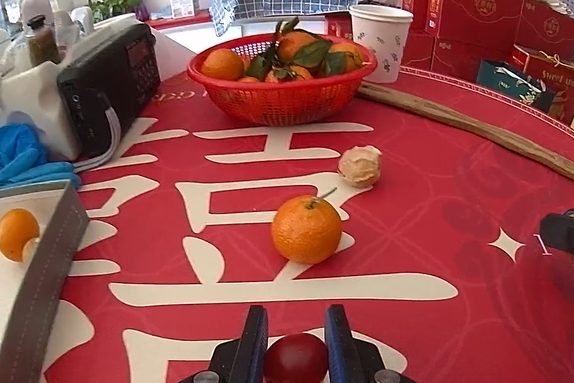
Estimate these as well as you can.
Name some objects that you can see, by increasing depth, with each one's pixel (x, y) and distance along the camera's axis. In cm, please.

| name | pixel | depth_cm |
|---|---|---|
| black radio | [105, 88] | 22.6 |
| orange tangerine | [288, 45] | 23.8 |
| red plastic basket | [296, 102] | 23.8 |
| orange tangerine | [222, 63] | 24.5 |
| orange tangerine | [355, 60] | 25.5 |
| white paper cup | [383, 30] | 29.3 |
| red gift box | [459, 59] | 113.2 |
| red gift box | [418, 50] | 114.2 |
| red gift box | [338, 24] | 114.4 |

